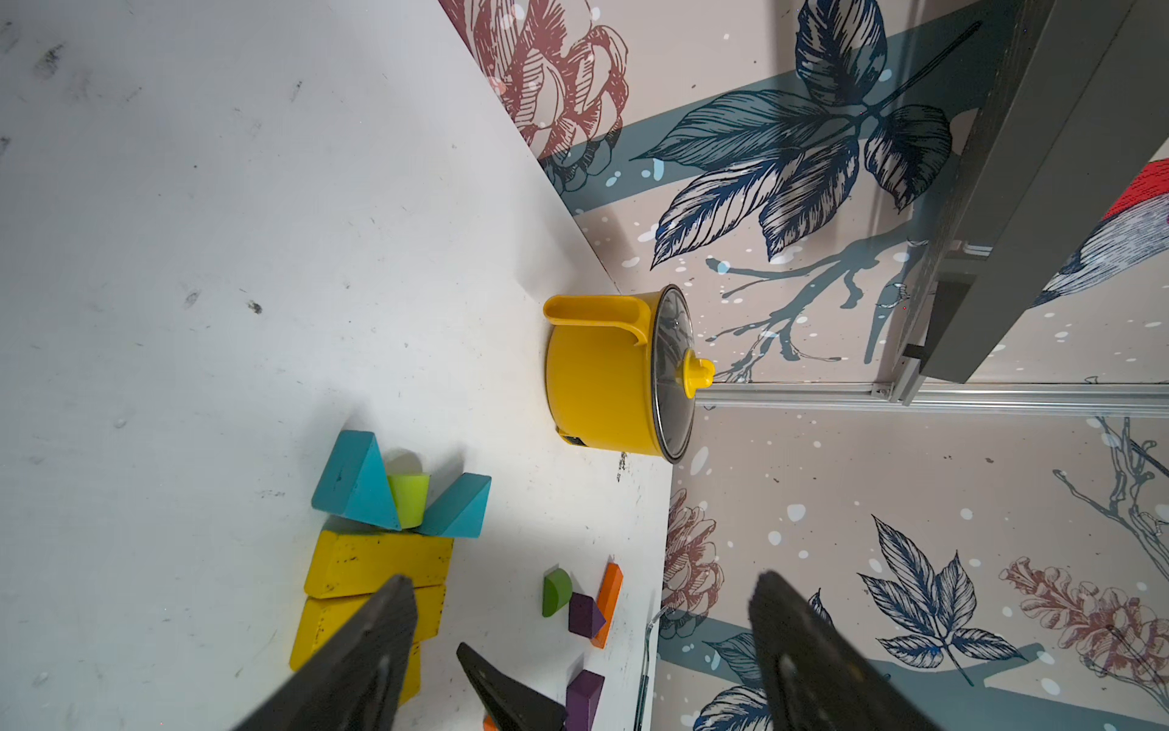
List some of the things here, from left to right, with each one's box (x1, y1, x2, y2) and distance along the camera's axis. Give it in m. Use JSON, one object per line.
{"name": "yellow block", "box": [304, 530, 454, 599], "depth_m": 0.219}
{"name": "blue triangular block", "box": [312, 430, 401, 530], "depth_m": 0.213}
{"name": "green block", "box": [388, 474, 430, 529], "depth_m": 0.258}
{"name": "blue triangular block", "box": [416, 473, 491, 538], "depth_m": 0.279}
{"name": "green block", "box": [542, 568, 573, 617], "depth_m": 0.420}
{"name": "yellow pot", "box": [544, 285, 715, 463], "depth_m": 0.376}
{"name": "purple block", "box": [569, 593, 607, 640], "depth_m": 0.456}
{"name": "orange block", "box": [591, 563, 623, 649], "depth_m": 0.539}

